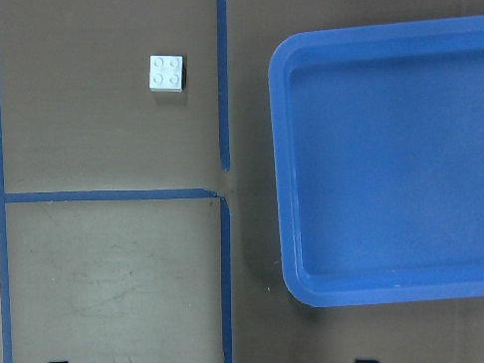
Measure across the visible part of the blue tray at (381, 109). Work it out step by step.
Actual size ~ 26.3 cm
Opposite edges: (379, 26), (398, 301)
Size in pixels = sqrt((398 - 379)**2 + (301 - 26)**2) = 276 px
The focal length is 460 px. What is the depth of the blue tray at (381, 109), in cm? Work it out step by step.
Distance from the camera = focal length * actual size / size in pixels = 460 * 26.3 / 276 = 43.8 cm
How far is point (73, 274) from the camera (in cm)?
50.1
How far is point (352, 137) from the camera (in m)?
0.472
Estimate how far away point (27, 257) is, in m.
0.502
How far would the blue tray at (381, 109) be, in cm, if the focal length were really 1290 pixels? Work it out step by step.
Distance from the camera = focal length * actual size / size in pixels = 1290 * 26.3 / 276 = 122.9 cm
